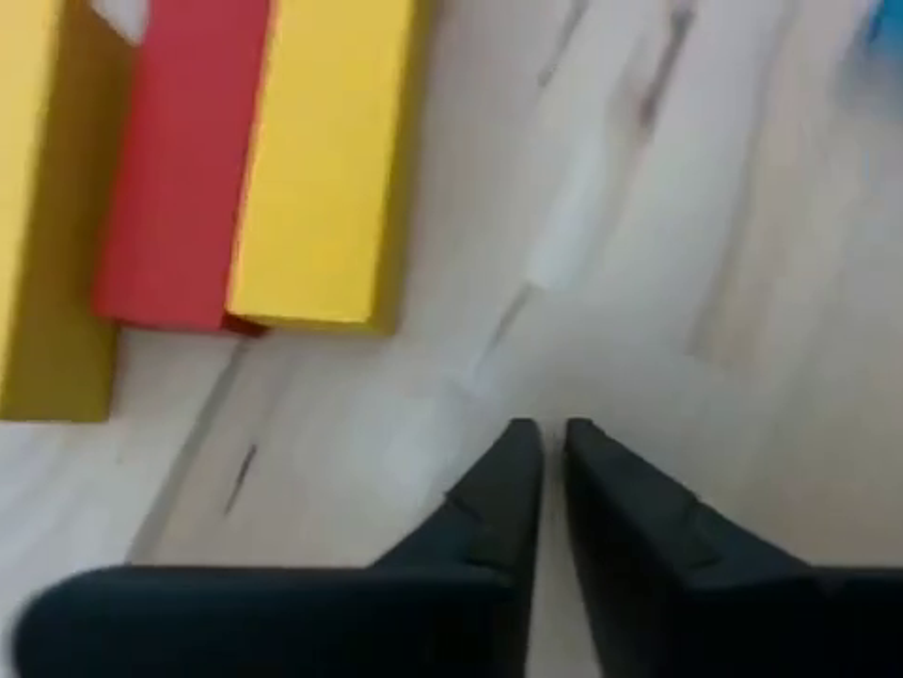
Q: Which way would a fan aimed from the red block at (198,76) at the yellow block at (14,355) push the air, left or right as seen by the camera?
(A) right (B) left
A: (B)
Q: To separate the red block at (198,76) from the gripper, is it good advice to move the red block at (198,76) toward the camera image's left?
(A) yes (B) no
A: (A)
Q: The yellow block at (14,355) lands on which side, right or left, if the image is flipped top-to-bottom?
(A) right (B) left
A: (B)
